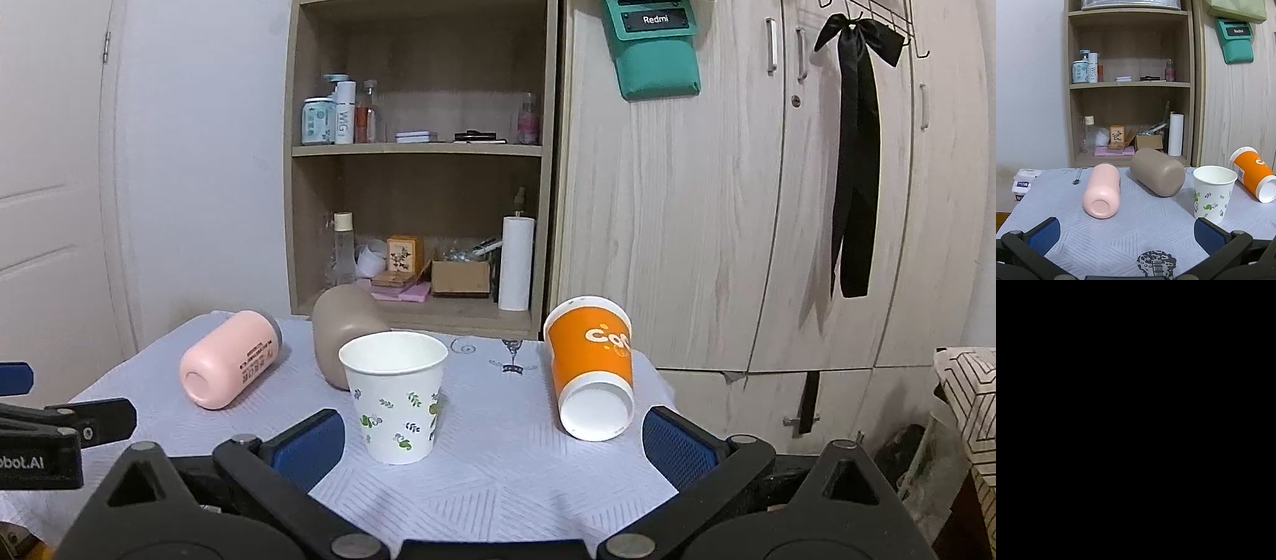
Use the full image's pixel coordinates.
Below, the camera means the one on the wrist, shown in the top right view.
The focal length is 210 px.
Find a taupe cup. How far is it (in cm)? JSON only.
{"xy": [1158, 171], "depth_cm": 38.5}
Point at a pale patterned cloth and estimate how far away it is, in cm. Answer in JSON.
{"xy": [1122, 244], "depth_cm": 28.5}
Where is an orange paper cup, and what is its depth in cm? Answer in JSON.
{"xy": [1255, 174], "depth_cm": 38.4}
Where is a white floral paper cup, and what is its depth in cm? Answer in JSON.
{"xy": [1213, 193], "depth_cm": 29.2}
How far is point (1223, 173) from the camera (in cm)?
33.1
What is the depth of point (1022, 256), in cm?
7.1
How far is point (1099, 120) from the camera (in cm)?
106.2
